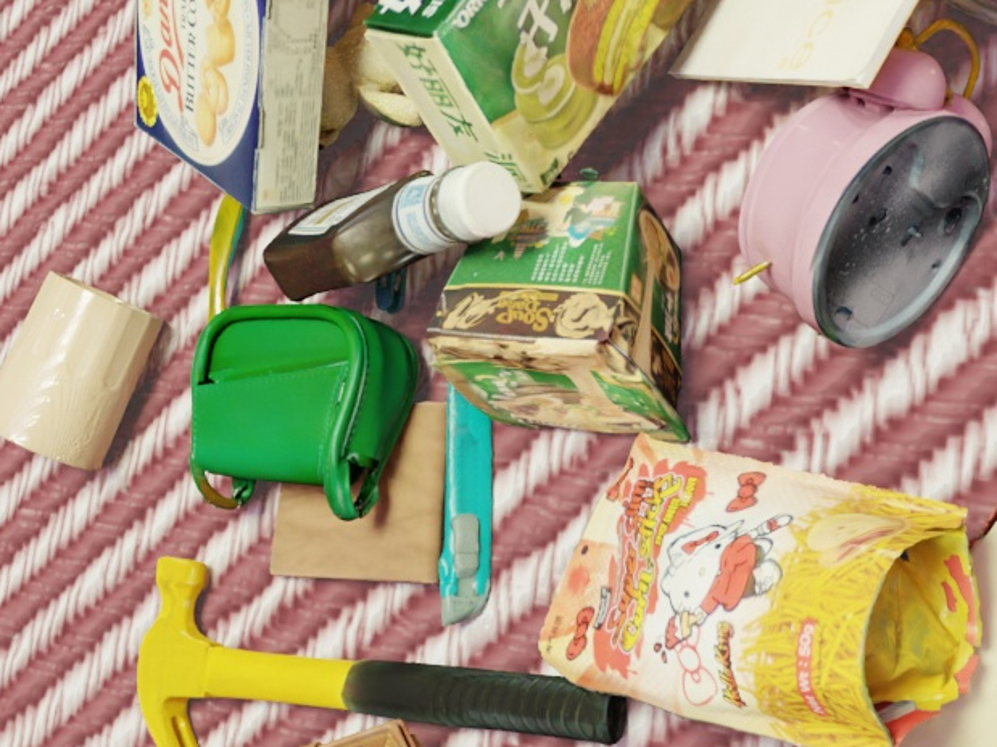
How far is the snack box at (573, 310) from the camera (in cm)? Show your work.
Edge pixels: (426, 329), (681, 327)
True span parallel to the image plane ≈ 13.2 cm
Span in pixels = √((681 - 426)² + (329 - 327)²) = 255 px
Focal length ≈ 1480 px
Distance from the camera = focal length · true span / span in pixels = 1480 · 13.2 / 255 = 76.6 cm
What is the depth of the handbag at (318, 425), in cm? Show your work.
Edge pixels: (191, 391), (416, 391)
True span parallel to the image plane ≈ 12.8 cm
Span in pixels = 416 - 191 = 225 px
Distance from the camera = focal length · true span / span in pixels = 1480 · 12.8 / 225 = 84.2 cm
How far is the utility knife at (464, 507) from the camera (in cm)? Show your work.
Edge pixels: (469, 401), (461, 622)
True span parallel to the image plane ≈ 12.1 cm
Span in pixels = √((469 - 461)² + (622 - 401)²) = 221 px
Distance from the camera = focal length · true span / span in pixels = 1480 · 12.1 / 221 = 81.0 cm
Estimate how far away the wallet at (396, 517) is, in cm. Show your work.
Edge pixels: (421, 401), (421, 584)
True span parallel to the image plane ≈ 10.4 cm
Span in pixels = 584 - 401 = 183 px
Distance from the camera = focal length · true span / span in pixels = 1480 · 10.4 / 183 = 84.1 cm
